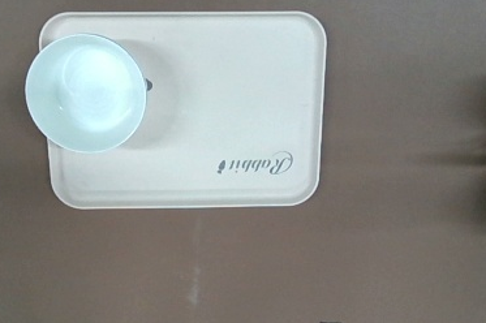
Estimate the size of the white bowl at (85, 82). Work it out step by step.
Real span ≈ 11.8 cm
Opposite edges: (26, 93), (145, 93)
Span in the image = 145 - 26 = 119 px
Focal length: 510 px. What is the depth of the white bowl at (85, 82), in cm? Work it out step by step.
Depth = focal length * real span / span in the image = 510 * 11.8 / 119 = 50.6 cm
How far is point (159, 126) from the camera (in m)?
0.569
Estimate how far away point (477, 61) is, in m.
0.562
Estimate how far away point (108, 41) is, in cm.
49.0
